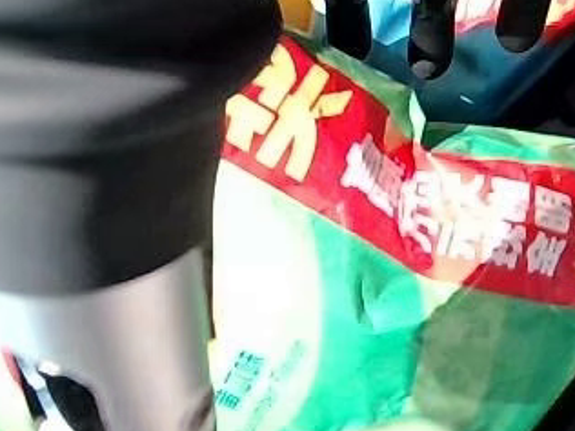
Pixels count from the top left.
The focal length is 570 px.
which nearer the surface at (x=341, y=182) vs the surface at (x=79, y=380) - the surface at (x=79, y=380)
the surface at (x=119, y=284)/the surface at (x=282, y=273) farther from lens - the surface at (x=282, y=273)
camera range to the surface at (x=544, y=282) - 14 centimeters
